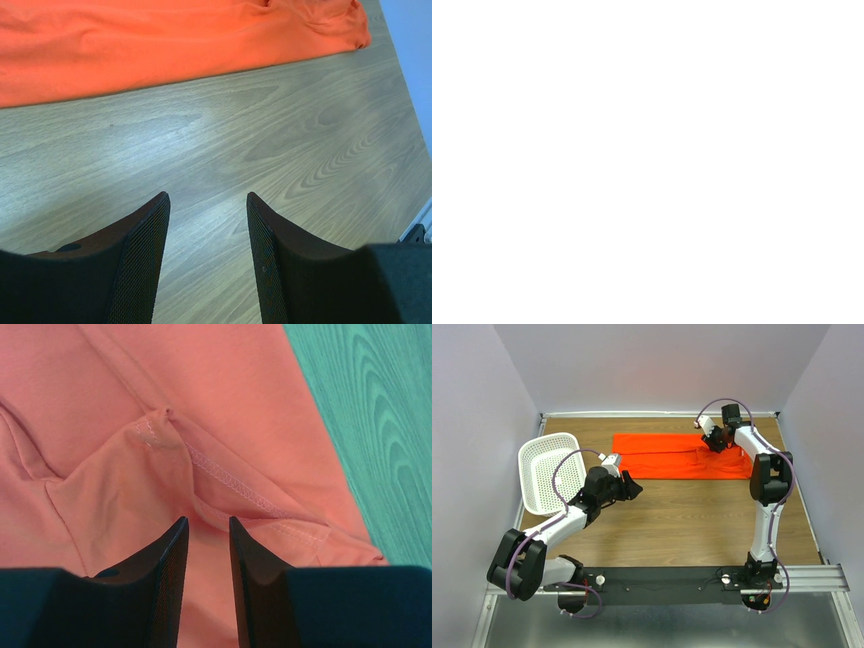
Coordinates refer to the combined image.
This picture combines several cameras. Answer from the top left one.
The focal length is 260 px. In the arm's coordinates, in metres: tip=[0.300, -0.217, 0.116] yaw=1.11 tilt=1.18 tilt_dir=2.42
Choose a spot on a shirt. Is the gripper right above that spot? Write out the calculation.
Shirt: pixel (169, 41)
Spot straight below the gripper: (148, 205)
Error right in the picture: about 0.008 m
Error up in the picture: about 0.164 m
Picture right, in the arm's axes = (cos(yaw), sin(yaw)) = (cos(1.11), sin(1.11)) = (0.445, 0.896)
Picture up, in the arm's axes = (-sin(yaw), cos(yaw)) = (-0.896, 0.445)
Move = error right * picture right + error up * picture up = 0.008 * (0.445, 0.896) + 0.164 * (-0.896, 0.445) = (-0.143, 0.080) m
New position = tip + move = (0.300, -0.217) + (-0.143, 0.080) = (0.157, -0.137) m
Length of the move = sqrt((-0.143)^2 + 0.080^2) = 0.164 m
Lined up (within 0.02 m)? 0.164 >= 0.02, so no
